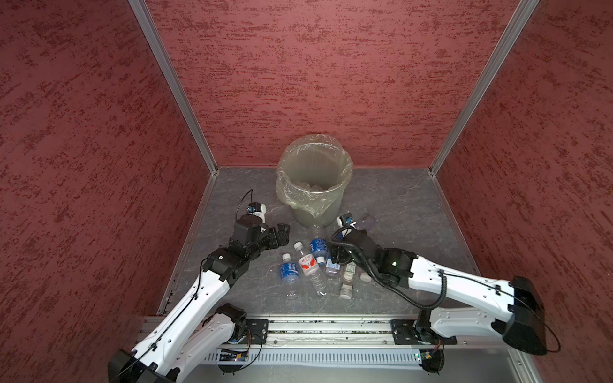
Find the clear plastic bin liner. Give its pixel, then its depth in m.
(312, 168), 1.024 m
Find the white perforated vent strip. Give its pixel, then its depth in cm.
(254, 358), 71.2 cm
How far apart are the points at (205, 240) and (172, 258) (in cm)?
13.7
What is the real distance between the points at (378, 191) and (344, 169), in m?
0.361
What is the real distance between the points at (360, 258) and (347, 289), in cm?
30.0
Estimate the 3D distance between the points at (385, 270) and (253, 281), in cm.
53.9
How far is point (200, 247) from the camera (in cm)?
95.9
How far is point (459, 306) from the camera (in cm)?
81.9
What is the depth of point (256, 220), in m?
0.601
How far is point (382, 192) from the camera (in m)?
1.143
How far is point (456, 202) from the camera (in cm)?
109.6
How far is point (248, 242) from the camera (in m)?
0.587
